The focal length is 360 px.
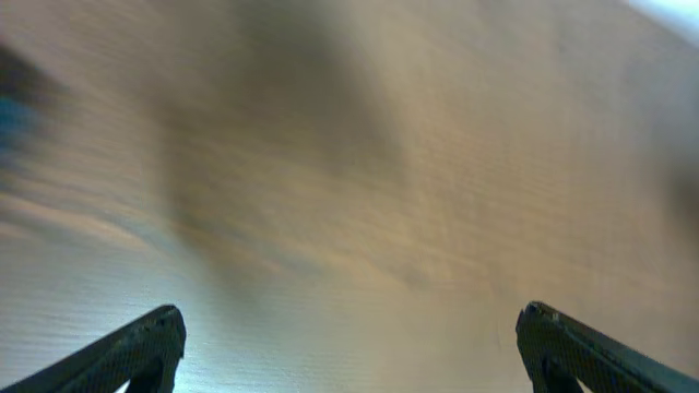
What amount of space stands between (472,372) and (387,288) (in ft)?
0.328

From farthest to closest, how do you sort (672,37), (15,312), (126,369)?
(672,37) > (15,312) > (126,369)

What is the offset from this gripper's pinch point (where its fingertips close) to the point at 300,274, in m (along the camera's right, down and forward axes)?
(-0.031, 0.014, 0.126)

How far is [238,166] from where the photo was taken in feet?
0.690

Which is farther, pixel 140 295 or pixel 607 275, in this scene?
pixel 607 275

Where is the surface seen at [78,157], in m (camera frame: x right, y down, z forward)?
(-0.141, -0.020, 0.181)

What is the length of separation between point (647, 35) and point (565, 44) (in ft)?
0.420

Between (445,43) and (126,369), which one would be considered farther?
(445,43)

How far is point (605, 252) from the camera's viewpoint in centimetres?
33.2

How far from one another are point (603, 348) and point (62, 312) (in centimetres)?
22.2

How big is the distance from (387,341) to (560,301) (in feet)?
0.559

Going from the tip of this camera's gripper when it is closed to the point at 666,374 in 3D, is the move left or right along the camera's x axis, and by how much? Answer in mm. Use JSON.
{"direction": "right", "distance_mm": 52}

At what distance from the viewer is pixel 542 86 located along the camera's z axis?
12.16 inches

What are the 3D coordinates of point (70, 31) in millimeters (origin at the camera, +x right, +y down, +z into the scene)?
(-146, -86, 182)

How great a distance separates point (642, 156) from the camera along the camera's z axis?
360 millimetres

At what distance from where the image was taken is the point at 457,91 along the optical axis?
27.4 centimetres

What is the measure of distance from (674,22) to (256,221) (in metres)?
0.495

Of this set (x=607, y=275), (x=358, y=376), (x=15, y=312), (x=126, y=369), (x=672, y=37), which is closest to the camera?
(x=126, y=369)

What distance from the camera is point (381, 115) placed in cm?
24.8

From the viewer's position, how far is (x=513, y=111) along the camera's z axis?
0.295 meters

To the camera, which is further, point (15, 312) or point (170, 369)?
point (15, 312)

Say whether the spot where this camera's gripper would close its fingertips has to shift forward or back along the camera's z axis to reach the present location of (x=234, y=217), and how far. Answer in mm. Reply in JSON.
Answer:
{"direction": "forward", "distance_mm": 113}

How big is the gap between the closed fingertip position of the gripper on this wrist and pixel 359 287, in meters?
0.143

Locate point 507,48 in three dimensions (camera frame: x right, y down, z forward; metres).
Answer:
(0.130, -0.125, 0.295)

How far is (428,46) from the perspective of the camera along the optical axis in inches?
10.44

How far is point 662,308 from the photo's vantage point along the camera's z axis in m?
0.361

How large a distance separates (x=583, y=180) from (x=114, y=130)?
0.367 metres
